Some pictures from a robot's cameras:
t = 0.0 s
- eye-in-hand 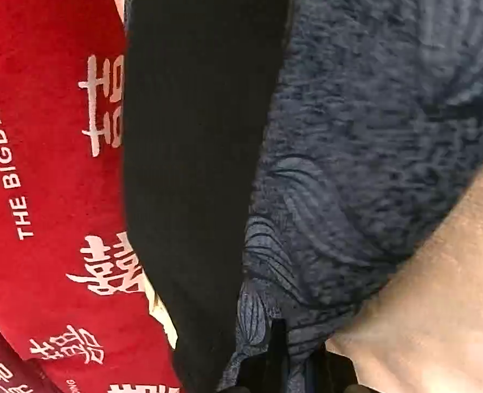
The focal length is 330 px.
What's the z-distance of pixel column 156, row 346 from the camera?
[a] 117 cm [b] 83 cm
b

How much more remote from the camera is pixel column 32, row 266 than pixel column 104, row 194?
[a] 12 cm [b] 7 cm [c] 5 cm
b

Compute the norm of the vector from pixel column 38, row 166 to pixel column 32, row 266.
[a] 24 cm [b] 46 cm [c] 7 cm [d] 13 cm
a

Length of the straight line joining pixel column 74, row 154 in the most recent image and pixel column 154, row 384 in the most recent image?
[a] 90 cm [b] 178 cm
a

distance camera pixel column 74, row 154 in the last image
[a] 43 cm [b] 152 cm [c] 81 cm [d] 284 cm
a

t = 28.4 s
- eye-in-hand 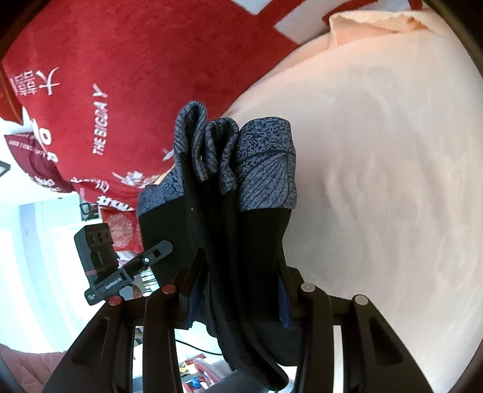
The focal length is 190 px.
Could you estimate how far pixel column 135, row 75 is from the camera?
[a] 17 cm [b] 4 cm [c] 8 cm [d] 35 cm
a

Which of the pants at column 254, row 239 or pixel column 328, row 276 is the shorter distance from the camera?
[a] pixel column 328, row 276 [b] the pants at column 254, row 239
b

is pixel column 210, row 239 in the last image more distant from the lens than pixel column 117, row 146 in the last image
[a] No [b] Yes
a

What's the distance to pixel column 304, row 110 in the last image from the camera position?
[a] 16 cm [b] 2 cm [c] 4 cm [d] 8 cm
a

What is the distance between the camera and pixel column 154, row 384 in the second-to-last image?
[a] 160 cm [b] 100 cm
b

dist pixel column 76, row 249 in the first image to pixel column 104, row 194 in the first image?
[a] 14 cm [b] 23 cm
a

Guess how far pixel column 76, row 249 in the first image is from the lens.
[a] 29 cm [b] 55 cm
b

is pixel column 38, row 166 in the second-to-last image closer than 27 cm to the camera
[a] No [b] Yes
a

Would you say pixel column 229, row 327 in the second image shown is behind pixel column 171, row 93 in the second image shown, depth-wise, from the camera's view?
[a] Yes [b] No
b

